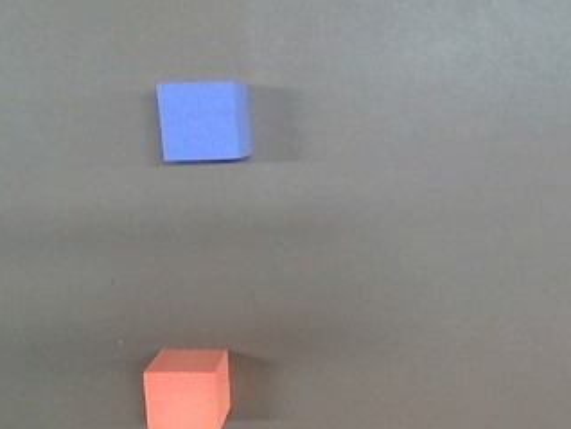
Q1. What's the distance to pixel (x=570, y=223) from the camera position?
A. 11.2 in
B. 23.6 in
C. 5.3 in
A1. B.

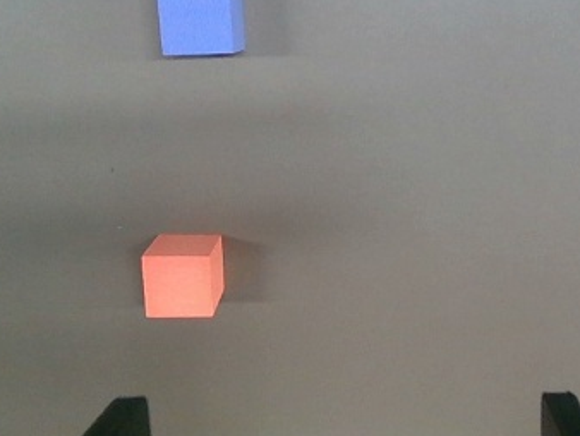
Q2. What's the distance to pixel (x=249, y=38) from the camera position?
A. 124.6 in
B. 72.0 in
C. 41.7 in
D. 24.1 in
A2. D.

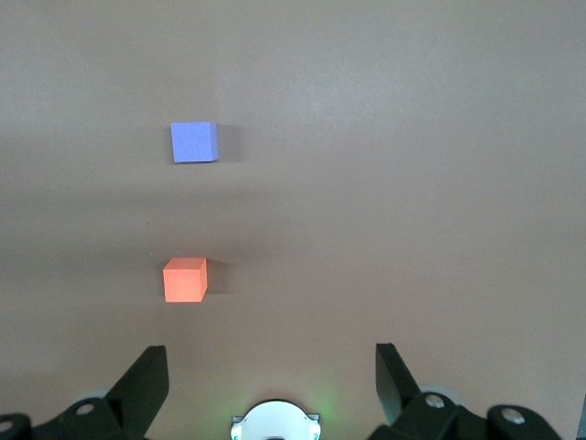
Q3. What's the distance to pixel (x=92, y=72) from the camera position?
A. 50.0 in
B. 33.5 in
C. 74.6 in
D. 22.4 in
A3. D.

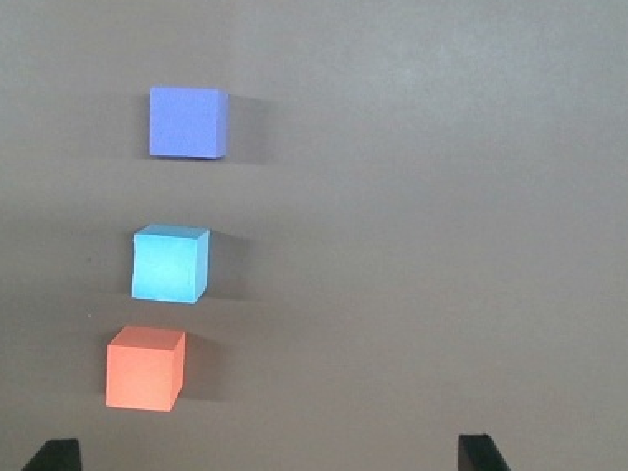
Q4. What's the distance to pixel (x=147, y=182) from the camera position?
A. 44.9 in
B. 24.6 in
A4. B.

